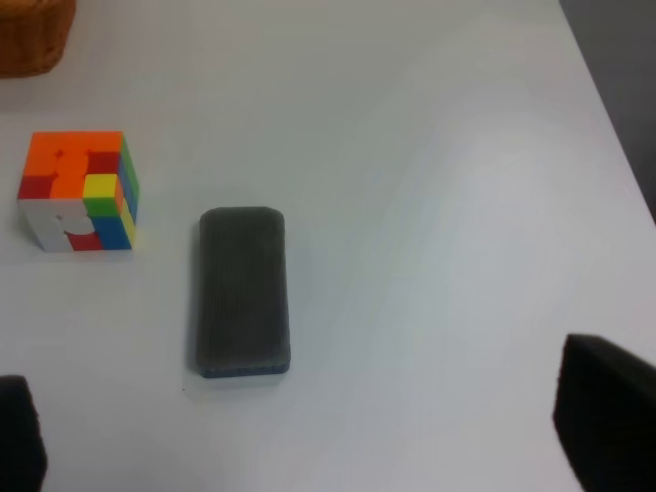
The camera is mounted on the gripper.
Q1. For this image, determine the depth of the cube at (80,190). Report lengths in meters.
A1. 0.383 m

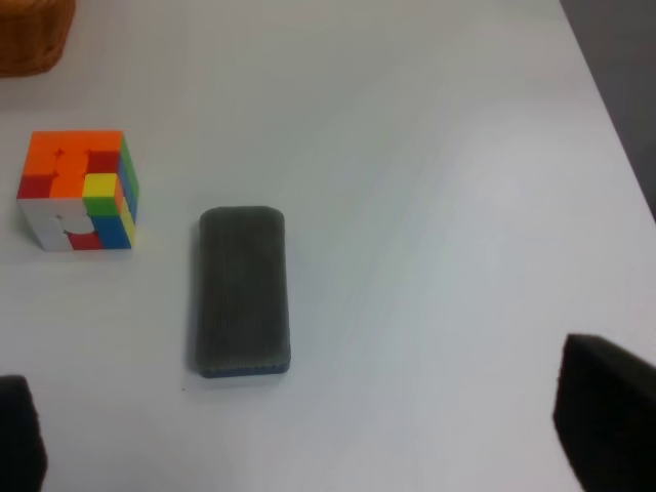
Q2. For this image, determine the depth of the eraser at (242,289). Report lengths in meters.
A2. 0.330 m

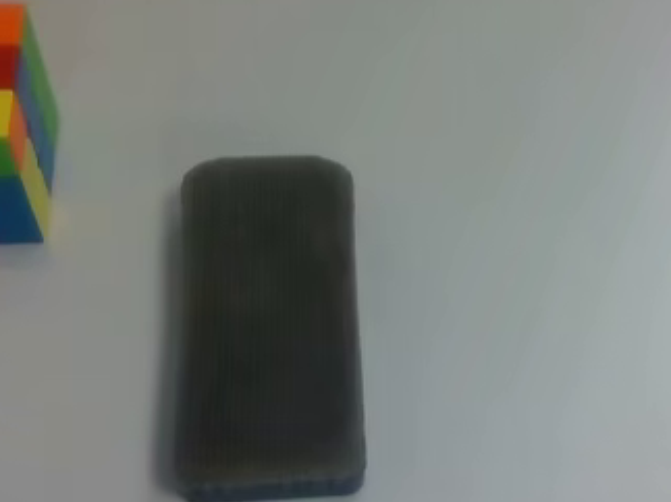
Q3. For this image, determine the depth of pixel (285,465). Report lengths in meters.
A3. 0.318 m

